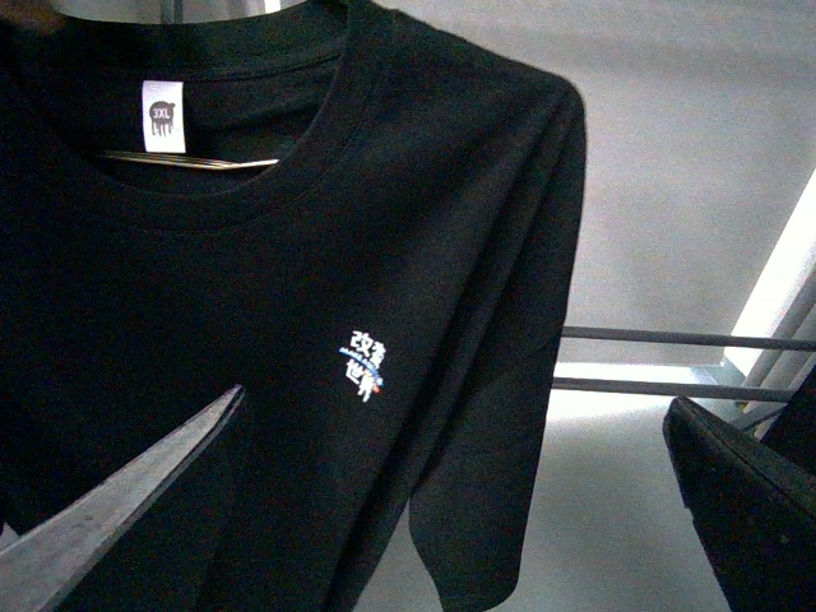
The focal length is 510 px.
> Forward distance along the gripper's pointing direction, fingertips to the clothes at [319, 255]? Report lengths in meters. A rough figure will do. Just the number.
0.16
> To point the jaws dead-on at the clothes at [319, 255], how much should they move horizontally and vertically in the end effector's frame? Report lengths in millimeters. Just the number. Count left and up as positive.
(54, -35)
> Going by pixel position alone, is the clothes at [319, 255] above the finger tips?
yes
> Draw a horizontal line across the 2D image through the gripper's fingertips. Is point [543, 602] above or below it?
below
